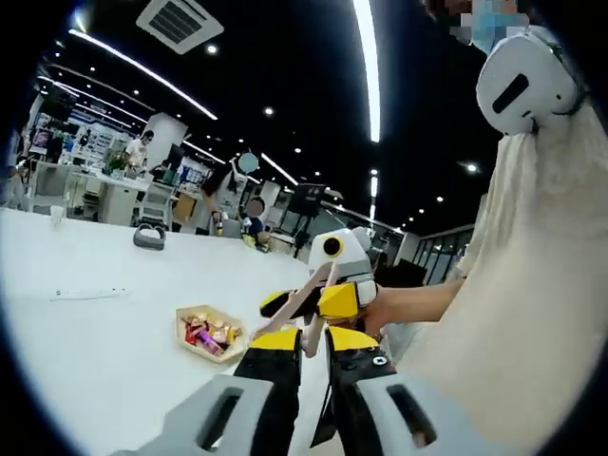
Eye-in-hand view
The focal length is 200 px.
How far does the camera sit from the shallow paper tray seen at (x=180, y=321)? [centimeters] 39.9 cm
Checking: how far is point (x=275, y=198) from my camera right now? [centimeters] 544.8 cm
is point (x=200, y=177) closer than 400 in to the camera Yes
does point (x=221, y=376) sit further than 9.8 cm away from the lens No
